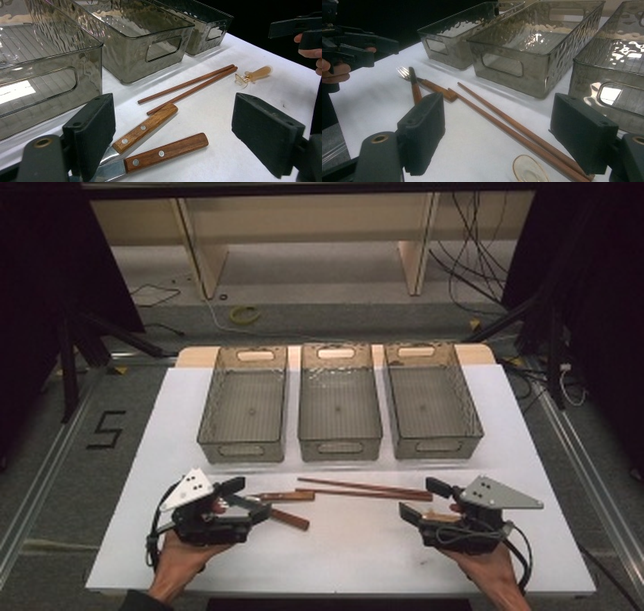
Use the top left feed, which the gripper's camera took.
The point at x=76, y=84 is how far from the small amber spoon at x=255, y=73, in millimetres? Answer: 337 mm
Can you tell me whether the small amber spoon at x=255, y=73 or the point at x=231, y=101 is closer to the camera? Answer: the point at x=231, y=101
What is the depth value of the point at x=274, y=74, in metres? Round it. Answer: 0.39 m
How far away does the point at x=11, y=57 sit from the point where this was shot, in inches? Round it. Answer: 9 in
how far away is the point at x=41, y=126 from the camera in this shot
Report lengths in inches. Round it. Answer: 7 in
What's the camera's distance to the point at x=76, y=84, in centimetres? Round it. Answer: 18 cm
